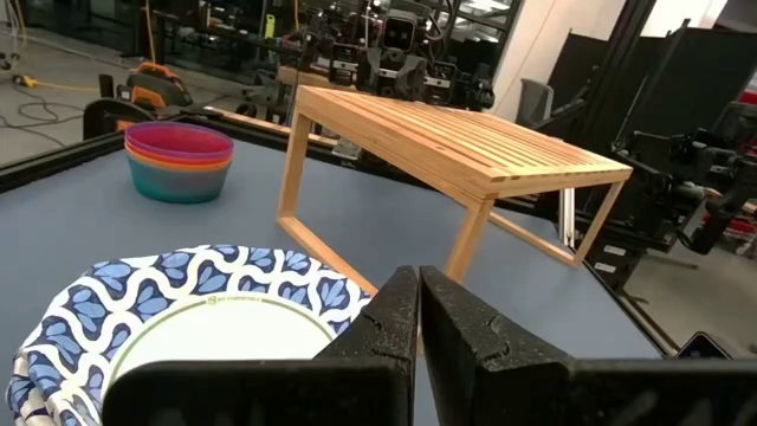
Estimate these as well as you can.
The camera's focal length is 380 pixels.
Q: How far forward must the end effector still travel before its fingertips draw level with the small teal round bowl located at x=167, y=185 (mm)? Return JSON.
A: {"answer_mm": 331}
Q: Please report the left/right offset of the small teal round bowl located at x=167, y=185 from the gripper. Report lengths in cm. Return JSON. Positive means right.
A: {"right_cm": -26.0}
